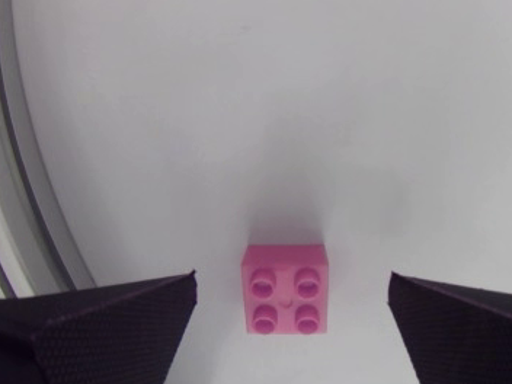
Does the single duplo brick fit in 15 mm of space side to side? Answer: No.
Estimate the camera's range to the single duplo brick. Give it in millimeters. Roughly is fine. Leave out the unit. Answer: 116
